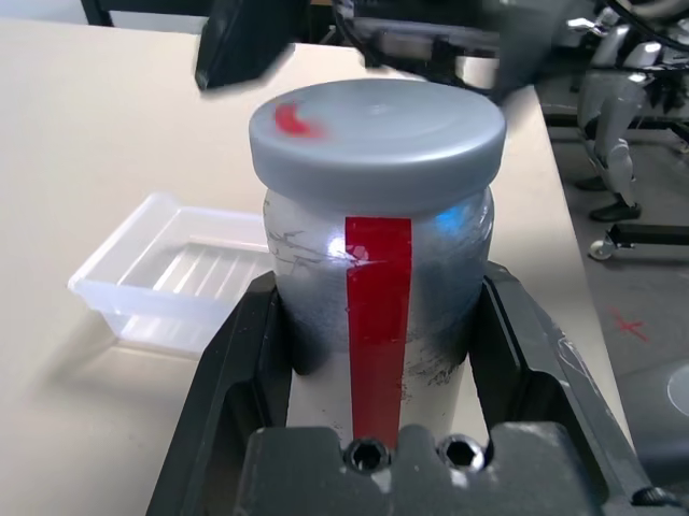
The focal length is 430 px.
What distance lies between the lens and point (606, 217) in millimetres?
1515

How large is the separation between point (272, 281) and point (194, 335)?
0.127 m

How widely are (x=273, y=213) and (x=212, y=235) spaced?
220mm

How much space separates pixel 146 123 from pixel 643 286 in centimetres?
145.8

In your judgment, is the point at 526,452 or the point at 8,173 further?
the point at 8,173

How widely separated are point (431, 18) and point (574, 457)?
0.521ft

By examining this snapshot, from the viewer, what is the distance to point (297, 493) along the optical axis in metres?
0.056

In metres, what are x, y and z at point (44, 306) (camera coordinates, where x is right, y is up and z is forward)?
(-0.170, -0.027, 0.236)

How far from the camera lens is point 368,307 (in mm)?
85

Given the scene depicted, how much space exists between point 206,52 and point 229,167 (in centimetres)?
24.5

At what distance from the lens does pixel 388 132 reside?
3.06 inches

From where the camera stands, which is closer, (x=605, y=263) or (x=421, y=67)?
(x=421, y=67)

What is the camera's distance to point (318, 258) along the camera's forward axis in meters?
0.082

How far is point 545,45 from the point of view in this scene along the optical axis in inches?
5.57

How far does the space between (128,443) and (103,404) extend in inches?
1.00

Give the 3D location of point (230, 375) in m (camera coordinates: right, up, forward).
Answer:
(-0.022, -0.022, 0.080)

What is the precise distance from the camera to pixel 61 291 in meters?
0.245

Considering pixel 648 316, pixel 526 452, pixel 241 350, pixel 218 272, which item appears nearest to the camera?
pixel 526 452

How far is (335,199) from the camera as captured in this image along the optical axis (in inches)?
2.90

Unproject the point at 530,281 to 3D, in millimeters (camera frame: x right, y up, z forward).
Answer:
(128, -15, 295)

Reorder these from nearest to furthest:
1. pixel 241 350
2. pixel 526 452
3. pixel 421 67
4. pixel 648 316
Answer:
pixel 526 452 → pixel 241 350 → pixel 421 67 → pixel 648 316

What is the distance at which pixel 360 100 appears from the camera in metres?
0.093

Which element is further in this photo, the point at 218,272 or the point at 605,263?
the point at 605,263
